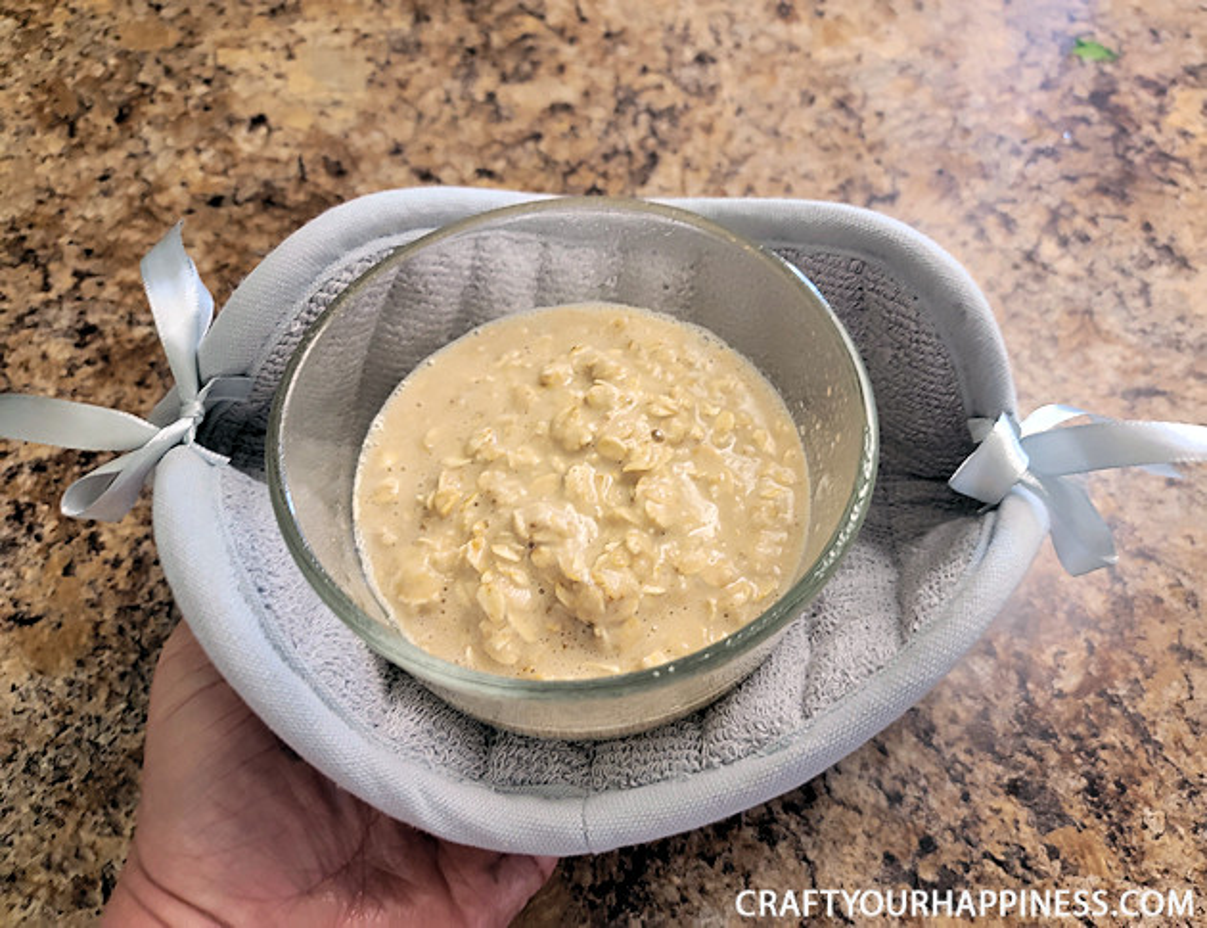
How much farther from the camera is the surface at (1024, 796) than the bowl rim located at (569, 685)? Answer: 2.9 inches
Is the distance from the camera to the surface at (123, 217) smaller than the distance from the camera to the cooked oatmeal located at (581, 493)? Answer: No
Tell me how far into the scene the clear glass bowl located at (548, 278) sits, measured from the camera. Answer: 19.6 inches
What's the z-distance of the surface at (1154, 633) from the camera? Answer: 19.4 inches
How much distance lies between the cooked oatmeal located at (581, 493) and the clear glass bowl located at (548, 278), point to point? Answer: 3.2 inches
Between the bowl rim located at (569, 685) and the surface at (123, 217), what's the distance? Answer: 10.2 inches
